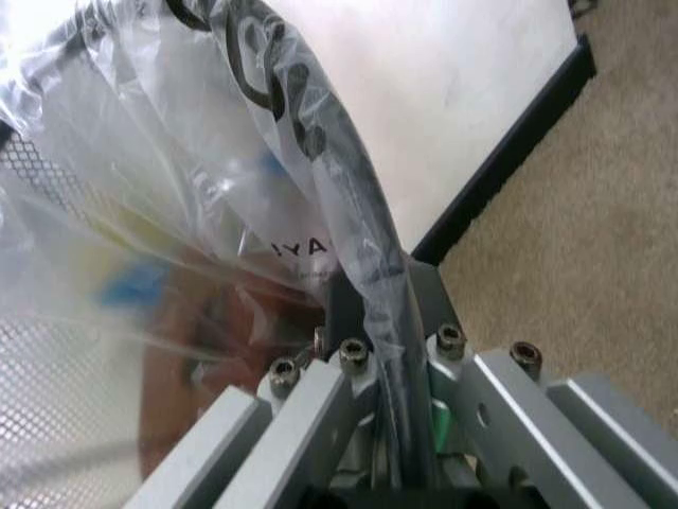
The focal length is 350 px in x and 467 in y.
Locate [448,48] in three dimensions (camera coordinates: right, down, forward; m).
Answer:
(0.140, -0.194, 0.428)

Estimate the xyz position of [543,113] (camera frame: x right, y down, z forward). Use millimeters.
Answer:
(303, -156, 500)

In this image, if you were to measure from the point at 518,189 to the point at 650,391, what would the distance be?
0.254 m

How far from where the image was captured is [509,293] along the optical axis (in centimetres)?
45.3

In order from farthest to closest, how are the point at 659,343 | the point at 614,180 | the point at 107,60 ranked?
the point at 614,180
the point at 659,343
the point at 107,60

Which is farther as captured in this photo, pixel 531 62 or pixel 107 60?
pixel 531 62

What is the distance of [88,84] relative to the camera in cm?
13.7

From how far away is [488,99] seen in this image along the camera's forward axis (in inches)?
18.53

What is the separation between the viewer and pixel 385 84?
1.382ft

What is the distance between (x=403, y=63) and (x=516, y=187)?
23.1cm

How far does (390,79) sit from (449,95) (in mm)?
89

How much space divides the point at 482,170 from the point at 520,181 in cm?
6.0

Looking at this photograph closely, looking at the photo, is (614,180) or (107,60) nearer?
(107,60)

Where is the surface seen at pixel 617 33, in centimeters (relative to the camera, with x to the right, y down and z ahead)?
(41.7, -24.8, 50.7)

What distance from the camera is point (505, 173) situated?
1.702ft

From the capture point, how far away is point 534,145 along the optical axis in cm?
51.4

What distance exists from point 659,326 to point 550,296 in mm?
100

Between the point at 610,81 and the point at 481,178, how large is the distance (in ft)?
0.656

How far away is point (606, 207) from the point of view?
415 millimetres

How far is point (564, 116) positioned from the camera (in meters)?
0.506

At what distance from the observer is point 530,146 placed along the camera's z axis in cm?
51.3

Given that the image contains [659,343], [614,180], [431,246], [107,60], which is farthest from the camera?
[431,246]
